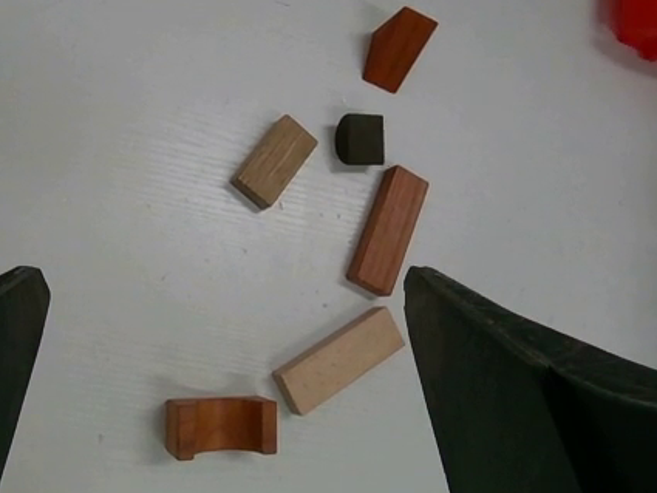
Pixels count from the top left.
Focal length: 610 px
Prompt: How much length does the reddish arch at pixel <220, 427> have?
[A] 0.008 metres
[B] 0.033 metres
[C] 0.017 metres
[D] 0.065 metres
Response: D

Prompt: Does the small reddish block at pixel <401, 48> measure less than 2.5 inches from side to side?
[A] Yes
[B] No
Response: A

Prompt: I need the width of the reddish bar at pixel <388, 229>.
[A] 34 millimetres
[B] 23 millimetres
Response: A

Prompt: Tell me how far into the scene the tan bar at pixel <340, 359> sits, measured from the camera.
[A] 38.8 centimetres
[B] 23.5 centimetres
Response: A

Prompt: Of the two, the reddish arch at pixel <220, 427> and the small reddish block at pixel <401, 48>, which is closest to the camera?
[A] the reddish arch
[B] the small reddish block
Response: A

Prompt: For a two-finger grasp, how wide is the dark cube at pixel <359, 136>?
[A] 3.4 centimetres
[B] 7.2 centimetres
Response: A

